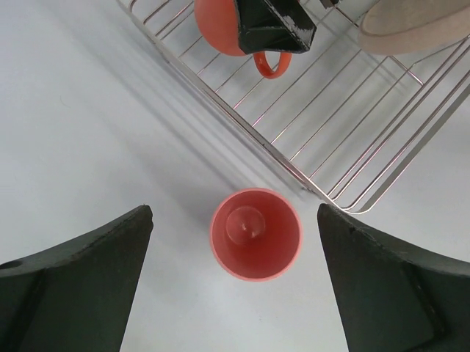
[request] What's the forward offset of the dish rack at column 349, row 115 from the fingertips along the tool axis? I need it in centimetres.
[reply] 21 centimetres ahead.
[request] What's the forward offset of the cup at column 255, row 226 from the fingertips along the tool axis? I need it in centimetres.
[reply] 9 centimetres ahead.
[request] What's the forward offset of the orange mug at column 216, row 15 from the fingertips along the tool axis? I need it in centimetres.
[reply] 19 centimetres ahead.
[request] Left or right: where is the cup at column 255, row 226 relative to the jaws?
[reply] Should be right.
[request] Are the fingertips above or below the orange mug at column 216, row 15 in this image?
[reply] The fingertips appear below the orange mug at column 216, row 15 in the image.
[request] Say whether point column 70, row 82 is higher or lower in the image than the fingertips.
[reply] Point column 70, row 82 is higher in the image.
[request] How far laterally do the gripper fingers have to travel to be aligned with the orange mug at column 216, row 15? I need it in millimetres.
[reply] I'd say 16 millimetres to the left.
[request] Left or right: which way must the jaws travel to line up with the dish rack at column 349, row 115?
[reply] I'm going with right.
